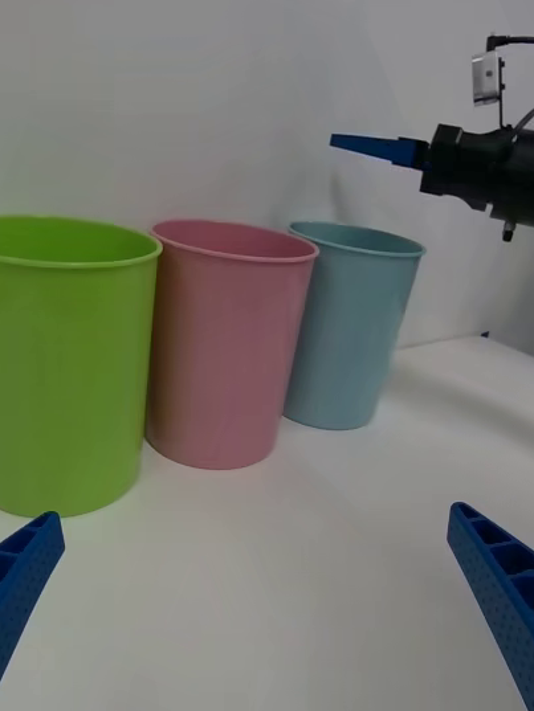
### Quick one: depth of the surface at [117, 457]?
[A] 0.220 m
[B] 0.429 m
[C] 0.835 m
[B]

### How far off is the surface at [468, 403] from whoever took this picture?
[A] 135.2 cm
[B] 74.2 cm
[B]

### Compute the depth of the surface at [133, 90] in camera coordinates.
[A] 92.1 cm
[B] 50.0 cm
[B]

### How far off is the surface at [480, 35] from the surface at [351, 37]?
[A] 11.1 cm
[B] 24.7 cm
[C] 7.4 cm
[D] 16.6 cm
[B]

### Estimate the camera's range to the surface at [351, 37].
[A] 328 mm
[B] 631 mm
[B]

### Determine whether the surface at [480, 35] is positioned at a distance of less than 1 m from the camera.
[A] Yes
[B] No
[A]

